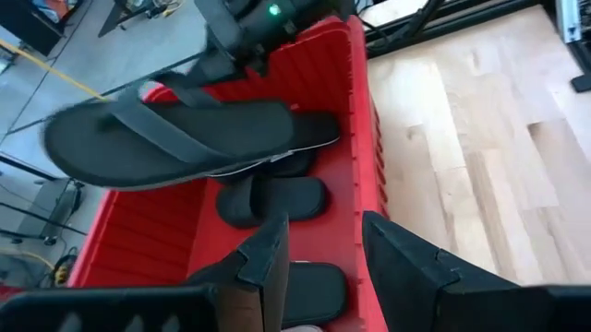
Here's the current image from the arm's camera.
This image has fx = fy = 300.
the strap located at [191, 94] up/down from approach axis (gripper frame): Up 2 cm.
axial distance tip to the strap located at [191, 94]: 27 cm.
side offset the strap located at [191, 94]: Left 14 cm.
